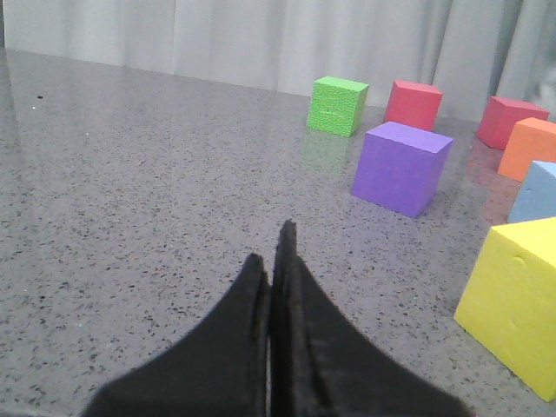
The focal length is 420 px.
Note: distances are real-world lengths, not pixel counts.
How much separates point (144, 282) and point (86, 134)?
24.9 centimetres

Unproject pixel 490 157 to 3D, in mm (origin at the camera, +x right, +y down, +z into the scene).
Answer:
(272, -41, 552)

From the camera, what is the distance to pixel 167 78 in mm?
705

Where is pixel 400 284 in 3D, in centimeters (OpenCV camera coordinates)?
(7.6, 6.0, 26.9)

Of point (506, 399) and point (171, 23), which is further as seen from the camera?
point (171, 23)

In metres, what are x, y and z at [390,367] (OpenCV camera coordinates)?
(0.018, 0.029, 0.069)

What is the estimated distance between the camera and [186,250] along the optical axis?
269 millimetres

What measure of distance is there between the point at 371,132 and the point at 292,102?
0.34m

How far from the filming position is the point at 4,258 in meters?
0.24

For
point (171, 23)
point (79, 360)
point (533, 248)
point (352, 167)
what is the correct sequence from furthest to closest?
point (171, 23) → point (352, 167) → point (533, 248) → point (79, 360)

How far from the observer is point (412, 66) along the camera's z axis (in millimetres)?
713

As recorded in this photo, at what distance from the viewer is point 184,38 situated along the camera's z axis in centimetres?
71.6

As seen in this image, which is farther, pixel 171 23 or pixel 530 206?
pixel 171 23

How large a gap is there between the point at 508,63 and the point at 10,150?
0.70m

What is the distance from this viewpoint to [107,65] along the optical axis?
73.0 centimetres

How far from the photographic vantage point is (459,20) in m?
0.67

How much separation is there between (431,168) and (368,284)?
0.12 m

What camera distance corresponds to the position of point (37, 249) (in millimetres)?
250

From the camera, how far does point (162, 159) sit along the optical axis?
39.8cm

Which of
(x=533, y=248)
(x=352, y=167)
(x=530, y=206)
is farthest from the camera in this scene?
(x=352, y=167)

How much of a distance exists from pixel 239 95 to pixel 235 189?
0.34 metres

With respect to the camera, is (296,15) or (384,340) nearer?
(384,340)
